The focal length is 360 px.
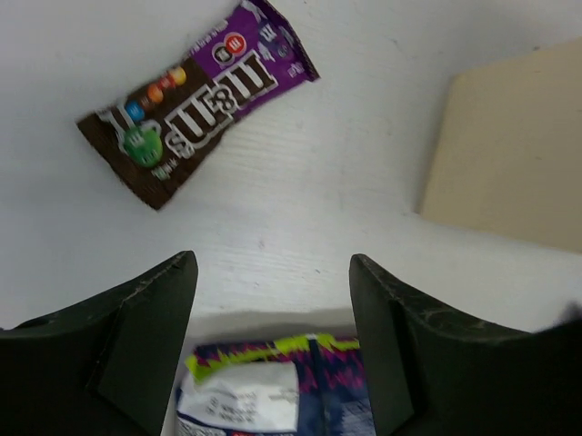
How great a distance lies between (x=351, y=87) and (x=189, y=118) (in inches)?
4.41

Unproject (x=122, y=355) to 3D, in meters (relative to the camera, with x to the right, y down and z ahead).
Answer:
(-0.039, 0.032, 0.085)

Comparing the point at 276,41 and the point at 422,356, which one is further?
the point at 276,41

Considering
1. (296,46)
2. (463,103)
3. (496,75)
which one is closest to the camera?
(296,46)

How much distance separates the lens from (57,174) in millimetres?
201

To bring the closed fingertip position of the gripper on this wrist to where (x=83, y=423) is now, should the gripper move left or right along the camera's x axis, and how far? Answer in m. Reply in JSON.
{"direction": "left", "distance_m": 0.037}

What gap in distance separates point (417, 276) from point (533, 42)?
20.1cm

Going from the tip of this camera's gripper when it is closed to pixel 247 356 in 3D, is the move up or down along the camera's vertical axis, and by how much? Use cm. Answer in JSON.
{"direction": "down", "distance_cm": 6.8}

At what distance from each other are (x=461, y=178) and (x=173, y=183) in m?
0.184

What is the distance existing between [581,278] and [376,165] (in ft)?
0.870

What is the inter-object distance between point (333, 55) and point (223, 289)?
17.1 centimetres

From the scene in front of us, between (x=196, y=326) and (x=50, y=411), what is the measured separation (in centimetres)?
18.5

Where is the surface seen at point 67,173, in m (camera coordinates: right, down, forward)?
(-0.124, -0.028, 0.202)

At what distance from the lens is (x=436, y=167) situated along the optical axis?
0.260m

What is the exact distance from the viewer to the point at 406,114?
25.5 cm

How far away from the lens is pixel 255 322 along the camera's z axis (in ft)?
0.840

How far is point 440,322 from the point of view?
0.248 feet

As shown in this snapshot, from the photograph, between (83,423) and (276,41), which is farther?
(276,41)

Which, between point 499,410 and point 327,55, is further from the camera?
point 327,55

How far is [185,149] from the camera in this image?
198 millimetres

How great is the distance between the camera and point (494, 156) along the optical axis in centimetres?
21.6

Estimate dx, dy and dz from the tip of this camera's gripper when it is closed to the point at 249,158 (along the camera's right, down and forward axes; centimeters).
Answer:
(-1.7, -5.7, 8.0)

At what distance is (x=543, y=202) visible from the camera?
0.608 ft

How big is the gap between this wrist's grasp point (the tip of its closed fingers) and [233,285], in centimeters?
10.4

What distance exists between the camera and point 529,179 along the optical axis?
0.193 m

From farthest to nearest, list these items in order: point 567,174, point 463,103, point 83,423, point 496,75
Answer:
point 463,103 → point 496,75 → point 567,174 → point 83,423

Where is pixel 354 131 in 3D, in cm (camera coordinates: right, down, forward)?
(4.8, -6.2, 24.6)
